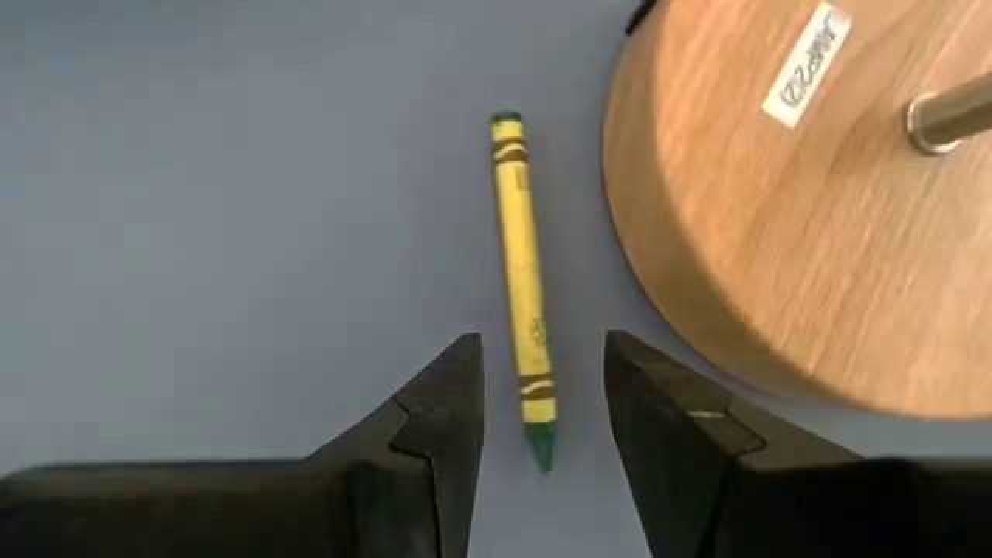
Verify: TCP axis passes within 31 mm of the yellow crayon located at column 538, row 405. -> yes
Distance, please: fingertips to the wooden disc. (Unit: mm) Reply in plain English. -> approx 66 mm
Along the approach axis only, how far from the fingertips to the yellow crayon in mm? Reply in plain English. -> Something like 11 mm.
